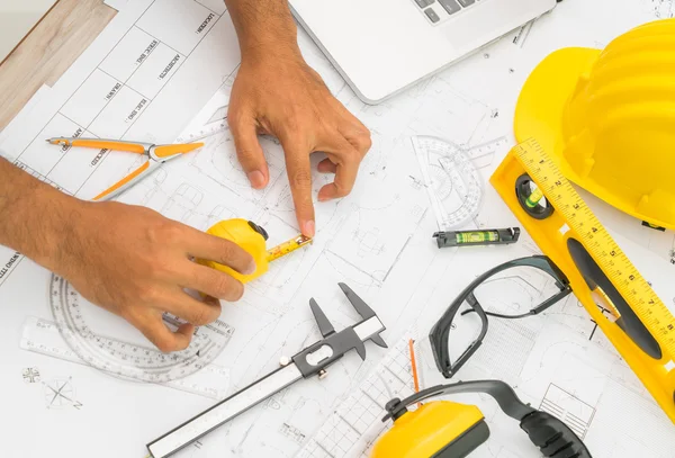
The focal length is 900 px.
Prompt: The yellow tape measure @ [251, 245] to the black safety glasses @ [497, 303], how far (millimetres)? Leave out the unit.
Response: 224

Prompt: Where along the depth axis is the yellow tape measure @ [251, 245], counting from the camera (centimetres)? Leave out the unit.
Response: 73.6

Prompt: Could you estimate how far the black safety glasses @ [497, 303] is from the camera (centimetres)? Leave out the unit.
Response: 79.2

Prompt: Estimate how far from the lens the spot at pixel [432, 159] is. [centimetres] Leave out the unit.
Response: 83.6

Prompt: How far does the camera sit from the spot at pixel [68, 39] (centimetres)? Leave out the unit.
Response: 82.2

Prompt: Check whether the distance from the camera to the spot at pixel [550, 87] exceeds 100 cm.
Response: nope

